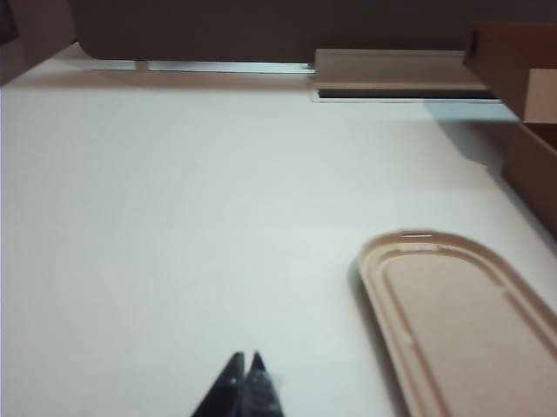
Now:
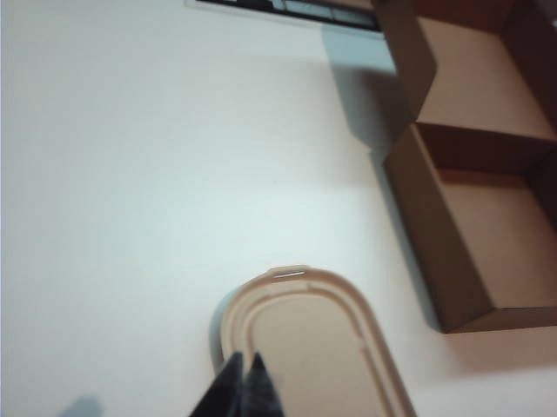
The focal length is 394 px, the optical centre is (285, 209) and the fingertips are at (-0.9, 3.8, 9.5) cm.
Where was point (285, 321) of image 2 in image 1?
[419, 270]
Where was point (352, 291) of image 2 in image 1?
[486, 251]
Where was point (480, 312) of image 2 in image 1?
out of view
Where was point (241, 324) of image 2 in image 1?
[375, 267]
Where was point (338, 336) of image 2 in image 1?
[477, 284]
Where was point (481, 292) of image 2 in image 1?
out of view
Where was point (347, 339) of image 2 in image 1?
[487, 287]
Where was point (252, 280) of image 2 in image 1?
[381, 234]
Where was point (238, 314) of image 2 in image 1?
[371, 261]
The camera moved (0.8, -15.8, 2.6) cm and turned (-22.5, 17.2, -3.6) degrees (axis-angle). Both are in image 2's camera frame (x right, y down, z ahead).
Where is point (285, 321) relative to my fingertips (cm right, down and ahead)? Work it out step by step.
In image 1: (419, 270)
Lens distortion: small
With the camera's turn undone = (419, 270) rotated by (22.5, -17.2, 3.6) degrees = (296, 117)
Disparity in y = 117 - 321 = -204 px
Pixels from centre = 117 - 209 = -92 px
Depth = (focal length × move down - pixels from centre × move ahead) / disparity = (394 × (-15.8) - (-92) × 2.6) / (-204) = (-6225.2 - (-239.2)) / (-204) = -5986 / (-204) = 29.3 cm
Right of the camera = (x - centre x) × depth / focal length = (285 - 285) × 29.3 / 394 = 0.0 cm
Down from the camera = (y - centre y) × depth / focal length = (321 - 209) × 29.3 / 394 = 8.3 cm
From the fingertips = (right, down, depth) - fingertips = (0.0, 8.3, 29.3) - (-0.9, 3.8, 9.5) = (0.9, 4.5, 19.8) cm
Between the fingers? no
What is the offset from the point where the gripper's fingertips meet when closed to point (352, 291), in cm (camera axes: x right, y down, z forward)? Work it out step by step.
In image 1: (486, 251)
Lens distortion: small
With the camera's turn undone = (486, 251) rotated by (22.5, -17.2, 3.6) degrees = (358, 104)
Disparity in y = 104 - 291 = -187 px
Pixels from centre = 104 - 209 = -105 px
Depth = (focal length × move down - pixels from centre × move ahead) / disparity = (394 × (-15.8) - (-105) × 2.6) / (-187) = (-6225.2 - (-273)) / (-187) = -5952.2 / (-187) = 31.8 cm
Right of the camera = (x - centre x) × depth / focal length = (352 - 285) × 31.8 / 394 = 5.4 cm
Down from the camera = (y - centre y) × depth / focal length = (291 - 209) × 31.8 / 394 = 6.6 cm
From the fingertips = (right, down, depth) - fingertips = (5.4, 6.6, 31.8) - (-0.9, 3.8, 9.5) = (6.3, 2.8, 22.3) cm
Between the fingers? no
